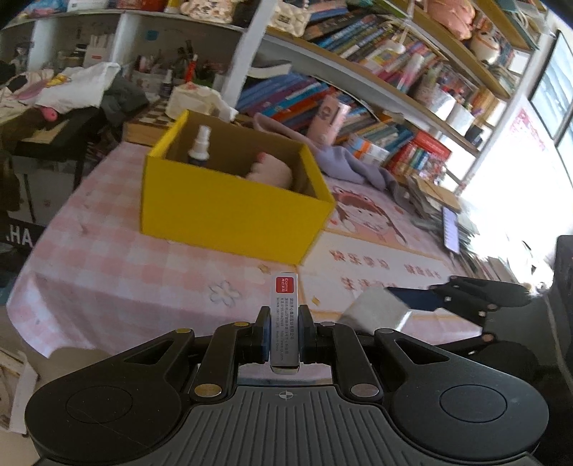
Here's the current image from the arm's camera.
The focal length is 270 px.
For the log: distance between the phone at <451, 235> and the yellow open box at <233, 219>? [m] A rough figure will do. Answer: 0.71 m.
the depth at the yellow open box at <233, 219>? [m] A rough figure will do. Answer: 0.32 m.
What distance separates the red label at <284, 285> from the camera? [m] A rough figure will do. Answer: 0.13 m.
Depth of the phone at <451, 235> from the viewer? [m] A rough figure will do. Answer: 0.72 m.
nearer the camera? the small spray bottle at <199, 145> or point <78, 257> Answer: Point <78, 257>.
